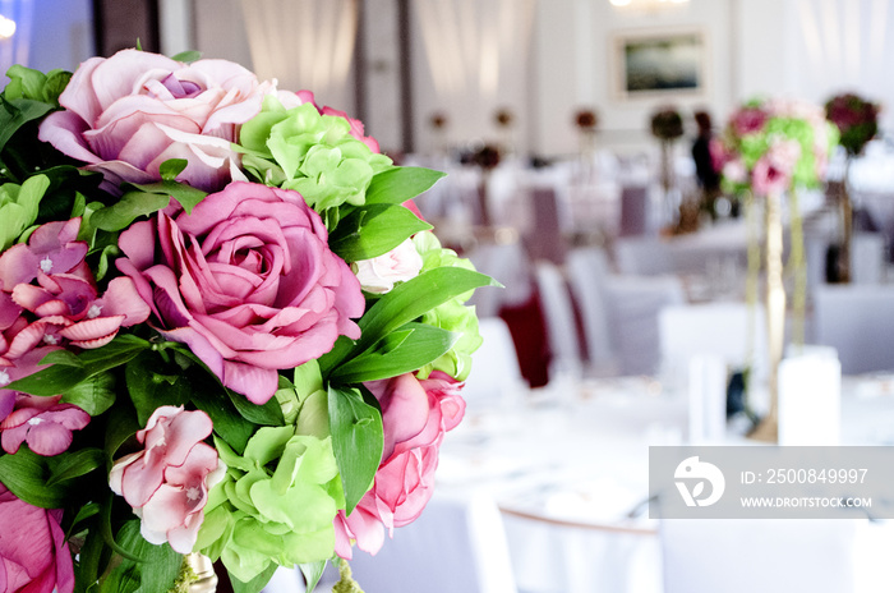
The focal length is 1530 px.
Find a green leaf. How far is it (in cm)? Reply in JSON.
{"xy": [406, 308], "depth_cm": 73.3}
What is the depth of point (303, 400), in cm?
70.7
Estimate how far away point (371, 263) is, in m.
0.736
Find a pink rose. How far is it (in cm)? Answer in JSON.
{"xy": [245, 283], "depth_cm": 67.1}
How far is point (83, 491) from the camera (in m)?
0.704
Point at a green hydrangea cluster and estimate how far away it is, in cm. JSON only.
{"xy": [277, 488], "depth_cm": 68.0}
